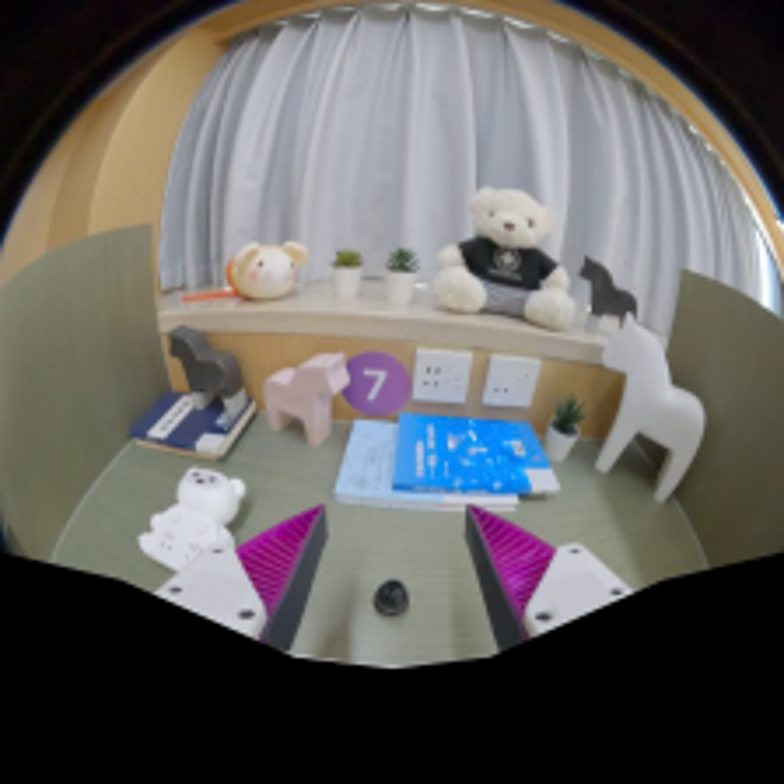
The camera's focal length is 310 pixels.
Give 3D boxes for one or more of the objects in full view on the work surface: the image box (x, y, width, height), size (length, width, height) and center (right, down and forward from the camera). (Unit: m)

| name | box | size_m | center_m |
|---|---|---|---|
| small black round object | [374, 581, 36, 35] | [0.031, 0.018, 0.055] | [0.000, 0.195, 0.232] |
| light blue book | [336, 420, 182, 91] | [0.242, 0.161, 0.016] | [0.050, 0.108, 0.438] |

